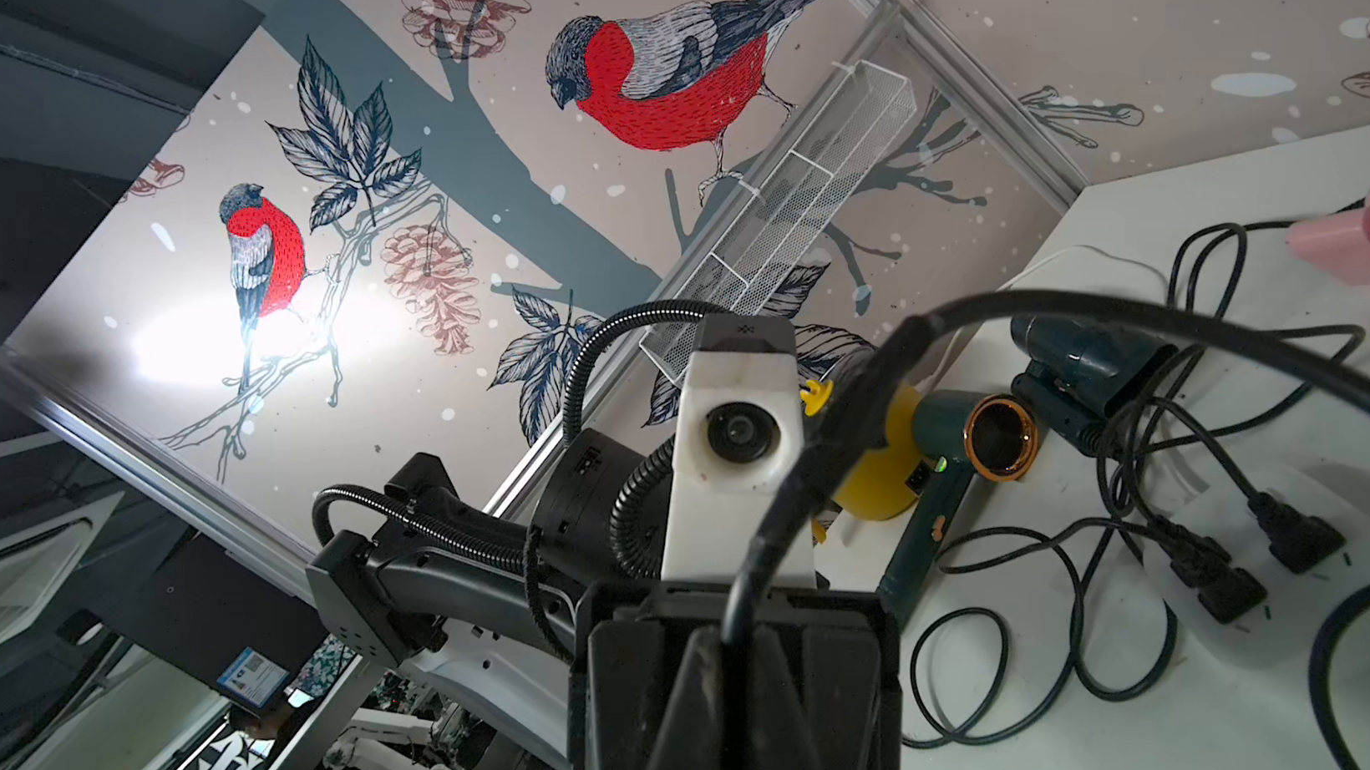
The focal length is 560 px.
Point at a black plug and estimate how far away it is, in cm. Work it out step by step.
Position in the image: (1302, 538)
Edge pixels: (1257, 494), (1322, 560)
Apparent size = sqrt((1322 - 1257)**2 + (560 - 494)**2) = 93 px
Actual size ~ 4.4 cm
Depth = focal length * actual size / apparent size = 560 * 4.4 / 93 = 26.5 cm
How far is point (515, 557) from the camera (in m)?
0.323
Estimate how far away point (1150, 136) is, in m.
0.649
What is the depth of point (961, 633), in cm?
46.9
